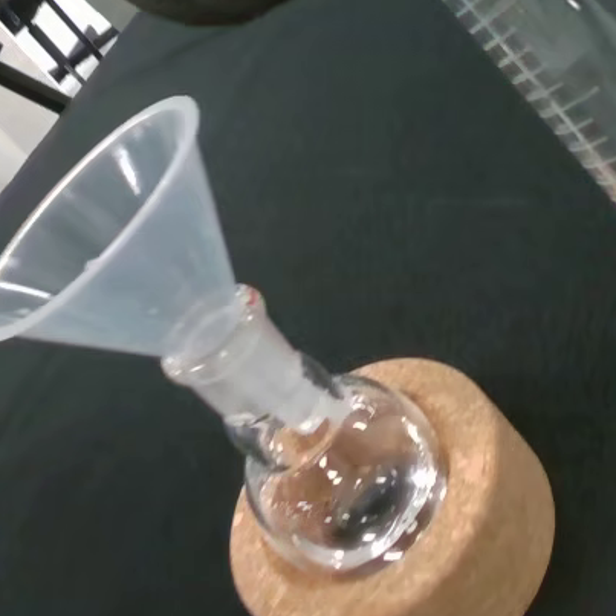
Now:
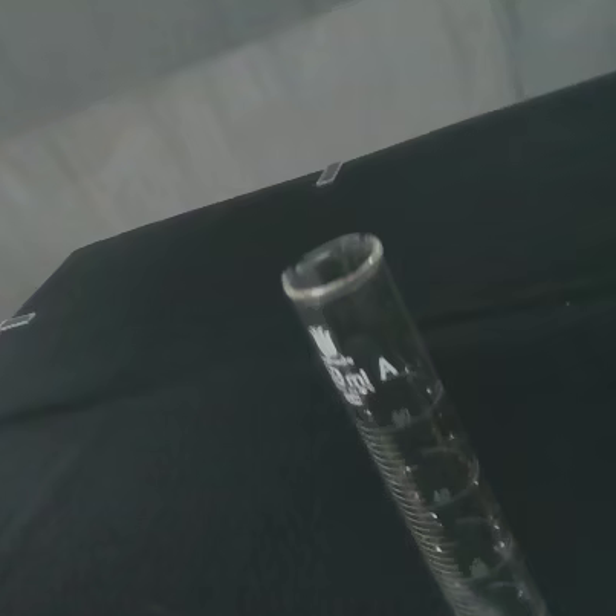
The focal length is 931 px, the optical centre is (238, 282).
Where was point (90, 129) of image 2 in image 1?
out of view
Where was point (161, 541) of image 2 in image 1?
[355, 110]
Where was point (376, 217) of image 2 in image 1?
out of view
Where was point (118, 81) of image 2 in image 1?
out of view
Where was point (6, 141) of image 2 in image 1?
out of view
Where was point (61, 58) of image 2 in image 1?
out of view
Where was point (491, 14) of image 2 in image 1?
out of view
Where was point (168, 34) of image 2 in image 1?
out of view
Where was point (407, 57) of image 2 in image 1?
out of view
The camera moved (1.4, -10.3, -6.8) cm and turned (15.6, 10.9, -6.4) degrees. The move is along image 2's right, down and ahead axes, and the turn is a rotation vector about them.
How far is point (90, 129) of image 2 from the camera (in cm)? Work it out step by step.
In image 1: out of view, so can't triangulate
Depth by eye ≈ 194.8 cm
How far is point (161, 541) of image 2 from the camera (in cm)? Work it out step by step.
In image 1: (355, 110)
Lens distortion: small
With the camera's turn undone = (355, 110) rotated by (-15.6, -10.9, 6.4) degrees = (180, 370)
Shift in y = 370 - 541 = -171 px
Pixels from centre = 370 - 282 = 88 px
Depth = (focal length * move down - pixels from centre * move ahead) / shift = (931 * (-10.3) - 88 * (-6.8)) / (-171) = (-9589.3 - (-598.4)) / (-171) = -8990.9 / (-171) = 52.6 cm
